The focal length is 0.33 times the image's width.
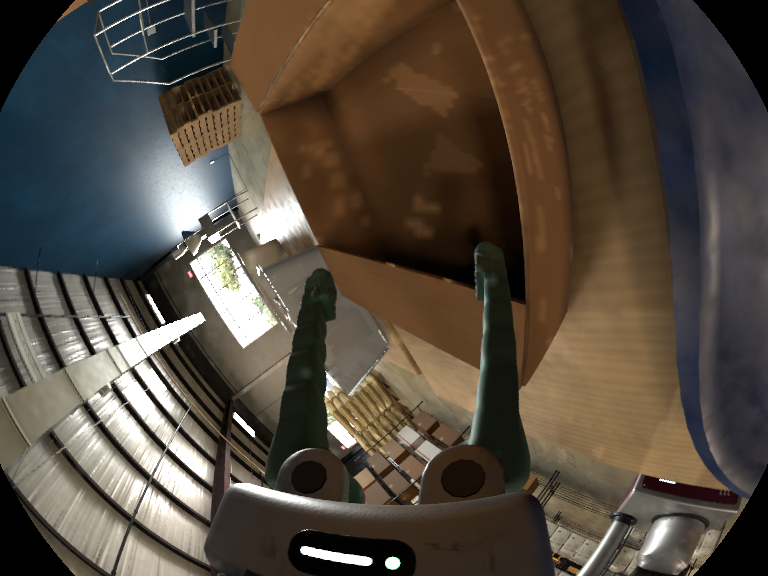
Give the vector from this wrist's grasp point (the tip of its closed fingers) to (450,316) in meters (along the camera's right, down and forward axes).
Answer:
(0.039, 0.034, 0.021)

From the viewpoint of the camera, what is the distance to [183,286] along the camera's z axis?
9.914 m

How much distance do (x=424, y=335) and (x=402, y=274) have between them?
7.3 cm

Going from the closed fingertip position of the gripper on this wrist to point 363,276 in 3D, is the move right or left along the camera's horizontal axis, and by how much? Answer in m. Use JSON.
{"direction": "left", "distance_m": 0.036}

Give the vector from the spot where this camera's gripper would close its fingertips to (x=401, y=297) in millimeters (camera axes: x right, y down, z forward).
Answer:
(3, 21, 68)

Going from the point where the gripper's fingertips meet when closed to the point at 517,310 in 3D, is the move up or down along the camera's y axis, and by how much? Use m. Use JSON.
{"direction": "down", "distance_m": 0.025}

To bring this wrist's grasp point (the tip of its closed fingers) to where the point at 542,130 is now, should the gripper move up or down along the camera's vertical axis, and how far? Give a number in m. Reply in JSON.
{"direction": "up", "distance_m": 0.072}

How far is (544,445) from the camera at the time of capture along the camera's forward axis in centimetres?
199.2

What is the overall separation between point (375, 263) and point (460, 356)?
117 millimetres

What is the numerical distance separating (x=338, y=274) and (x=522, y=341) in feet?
0.854

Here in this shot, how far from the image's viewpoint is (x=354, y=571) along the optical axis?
0.019 meters

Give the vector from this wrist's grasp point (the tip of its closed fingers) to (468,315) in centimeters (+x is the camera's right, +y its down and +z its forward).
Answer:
(4.7, 3.2, 0.2)

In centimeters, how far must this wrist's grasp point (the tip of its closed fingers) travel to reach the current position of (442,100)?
15.9

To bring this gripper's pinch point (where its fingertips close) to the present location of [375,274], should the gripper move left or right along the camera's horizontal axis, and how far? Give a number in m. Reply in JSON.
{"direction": "left", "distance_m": 0.022}

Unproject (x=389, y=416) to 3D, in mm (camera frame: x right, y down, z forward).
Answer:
(141, 3283, 5941)

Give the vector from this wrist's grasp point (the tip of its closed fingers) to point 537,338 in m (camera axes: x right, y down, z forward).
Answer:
(0.094, 0.047, -0.020)

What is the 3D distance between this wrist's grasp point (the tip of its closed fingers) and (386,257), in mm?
257

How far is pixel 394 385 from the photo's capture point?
17.769ft

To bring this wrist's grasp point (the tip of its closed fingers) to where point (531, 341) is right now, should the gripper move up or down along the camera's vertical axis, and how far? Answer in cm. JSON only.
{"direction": "down", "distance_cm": 4.7}

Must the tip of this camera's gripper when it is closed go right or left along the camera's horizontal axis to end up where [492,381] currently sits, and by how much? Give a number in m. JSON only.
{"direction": "right", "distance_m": 0.018}
